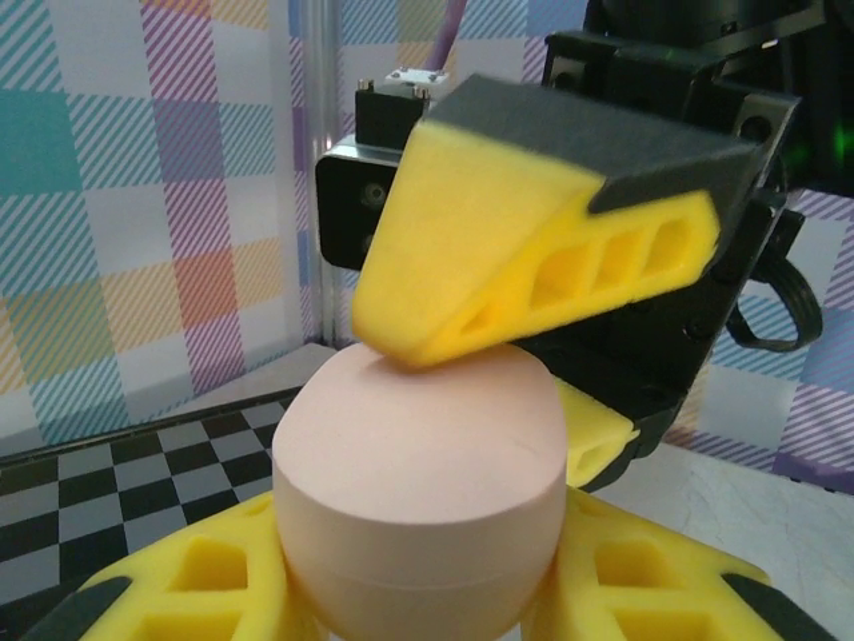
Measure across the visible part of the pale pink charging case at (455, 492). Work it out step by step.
Physical size ≈ 3.5 cm
Endpoints: (274, 492), (565, 492)
Size in pixels = 565 − 274 = 291 px
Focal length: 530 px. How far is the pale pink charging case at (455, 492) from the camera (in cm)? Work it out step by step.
Distance from the camera = focal length × physical size ÷ size in pixels = 530 × 3.5 ÷ 291 = 6.4 cm
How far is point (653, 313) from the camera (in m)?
0.133
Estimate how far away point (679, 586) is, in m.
0.060
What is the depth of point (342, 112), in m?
0.763
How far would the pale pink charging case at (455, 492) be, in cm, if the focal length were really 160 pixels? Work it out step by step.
Distance from the camera = focal length × physical size ÷ size in pixels = 160 × 3.5 ÷ 291 = 1.9 cm
